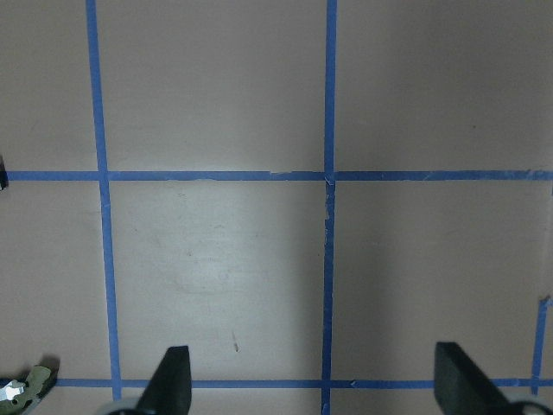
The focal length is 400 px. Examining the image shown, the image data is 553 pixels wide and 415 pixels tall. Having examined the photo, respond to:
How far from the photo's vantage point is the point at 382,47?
1.326ft

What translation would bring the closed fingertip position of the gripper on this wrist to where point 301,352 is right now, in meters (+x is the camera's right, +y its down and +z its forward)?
(0.014, 0.105, 0.296)

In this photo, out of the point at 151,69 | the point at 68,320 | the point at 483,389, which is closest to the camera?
the point at 483,389

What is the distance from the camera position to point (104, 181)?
427mm

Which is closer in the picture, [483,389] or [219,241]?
[483,389]

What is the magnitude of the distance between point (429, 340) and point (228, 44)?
38.7 cm

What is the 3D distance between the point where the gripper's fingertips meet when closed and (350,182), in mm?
286

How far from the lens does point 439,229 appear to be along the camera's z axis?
1.421ft

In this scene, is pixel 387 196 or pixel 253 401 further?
pixel 253 401

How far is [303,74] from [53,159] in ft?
0.911

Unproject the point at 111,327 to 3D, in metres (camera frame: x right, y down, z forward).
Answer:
(-0.188, 0.133, 0.452)

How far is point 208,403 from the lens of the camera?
1.530 feet

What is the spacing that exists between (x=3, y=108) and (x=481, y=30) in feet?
1.626

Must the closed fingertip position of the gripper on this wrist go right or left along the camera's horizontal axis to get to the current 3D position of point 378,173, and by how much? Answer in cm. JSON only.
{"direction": "right", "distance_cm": 9.3}

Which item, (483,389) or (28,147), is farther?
(28,147)

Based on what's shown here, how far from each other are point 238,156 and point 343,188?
4.56 inches

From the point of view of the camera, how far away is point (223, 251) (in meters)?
0.438

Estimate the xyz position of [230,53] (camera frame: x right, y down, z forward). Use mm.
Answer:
(-49, -158, 406)

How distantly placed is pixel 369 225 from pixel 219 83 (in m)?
0.217

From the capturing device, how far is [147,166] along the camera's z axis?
0.424 m

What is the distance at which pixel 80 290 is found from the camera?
446 millimetres

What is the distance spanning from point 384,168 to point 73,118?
1.081 feet

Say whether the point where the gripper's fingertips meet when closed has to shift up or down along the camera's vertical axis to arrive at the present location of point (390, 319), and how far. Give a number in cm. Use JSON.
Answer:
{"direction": "down", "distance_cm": 6.6}

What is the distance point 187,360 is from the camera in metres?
0.141

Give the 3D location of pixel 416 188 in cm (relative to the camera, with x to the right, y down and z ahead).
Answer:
(14.6, -2.2, 42.6)

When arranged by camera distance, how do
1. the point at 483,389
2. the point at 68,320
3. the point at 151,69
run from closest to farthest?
1. the point at 483,389
2. the point at 151,69
3. the point at 68,320

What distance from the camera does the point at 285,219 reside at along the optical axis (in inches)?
17.03
